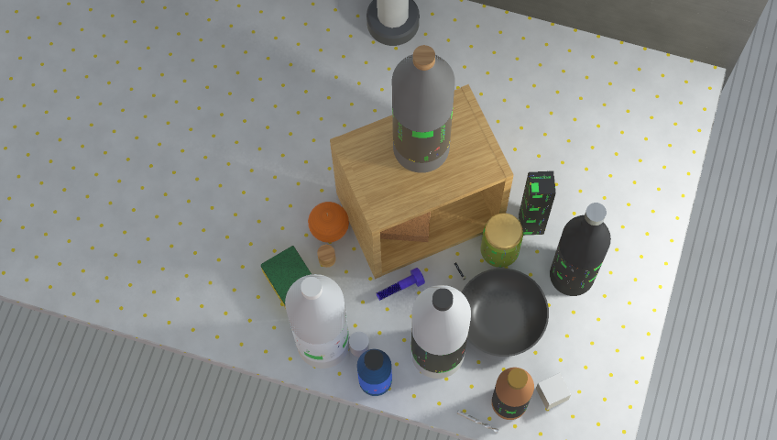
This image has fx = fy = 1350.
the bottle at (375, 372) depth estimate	6.9 feet.
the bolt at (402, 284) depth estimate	7.4 feet.
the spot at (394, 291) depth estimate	7.4 feet.
